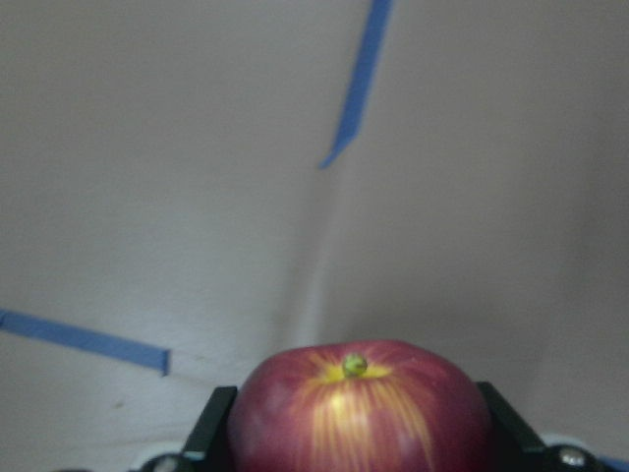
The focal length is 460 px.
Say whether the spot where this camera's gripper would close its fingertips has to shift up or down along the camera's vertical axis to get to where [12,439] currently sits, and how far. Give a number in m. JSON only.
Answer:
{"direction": "down", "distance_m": 0.046}

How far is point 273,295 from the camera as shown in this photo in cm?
22.5

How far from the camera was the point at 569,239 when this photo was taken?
0.712 feet

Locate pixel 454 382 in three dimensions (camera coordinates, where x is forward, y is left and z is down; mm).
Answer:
(131, -40, 42)

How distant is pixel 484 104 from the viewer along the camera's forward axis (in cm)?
22.2

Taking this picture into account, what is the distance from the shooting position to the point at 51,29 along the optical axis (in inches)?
9.51

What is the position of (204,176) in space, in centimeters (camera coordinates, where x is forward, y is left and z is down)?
(23.1, 5.6, -3.0)

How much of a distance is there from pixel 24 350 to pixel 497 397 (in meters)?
0.226

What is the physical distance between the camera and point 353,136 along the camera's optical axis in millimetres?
226

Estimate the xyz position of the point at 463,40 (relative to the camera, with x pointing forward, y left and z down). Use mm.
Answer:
(224, -72, -96)

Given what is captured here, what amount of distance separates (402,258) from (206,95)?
128 millimetres

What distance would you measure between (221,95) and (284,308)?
0.112 meters

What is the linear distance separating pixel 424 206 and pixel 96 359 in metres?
0.180

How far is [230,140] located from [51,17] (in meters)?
0.120

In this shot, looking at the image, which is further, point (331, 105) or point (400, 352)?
point (331, 105)

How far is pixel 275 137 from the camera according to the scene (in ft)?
0.750

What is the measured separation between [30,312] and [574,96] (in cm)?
29.2

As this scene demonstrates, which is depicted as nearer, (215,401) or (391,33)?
(215,401)

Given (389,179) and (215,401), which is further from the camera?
(389,179)

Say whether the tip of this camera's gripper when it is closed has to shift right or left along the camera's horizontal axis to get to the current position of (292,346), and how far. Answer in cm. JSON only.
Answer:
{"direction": "left", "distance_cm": 2.4}

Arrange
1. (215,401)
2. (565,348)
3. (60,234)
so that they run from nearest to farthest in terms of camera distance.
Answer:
(215,401)
(565,348)
(60,234)

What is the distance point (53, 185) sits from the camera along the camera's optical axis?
237 millimetres

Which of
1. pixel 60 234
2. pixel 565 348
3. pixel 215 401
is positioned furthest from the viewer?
pixel 60 234

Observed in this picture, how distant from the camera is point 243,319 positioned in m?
0.226

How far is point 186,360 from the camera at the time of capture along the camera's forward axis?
22.7 centimetres

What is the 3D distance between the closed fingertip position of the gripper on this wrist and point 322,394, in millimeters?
38

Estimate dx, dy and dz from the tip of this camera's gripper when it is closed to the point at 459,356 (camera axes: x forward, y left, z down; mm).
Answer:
(58, -56, 0)
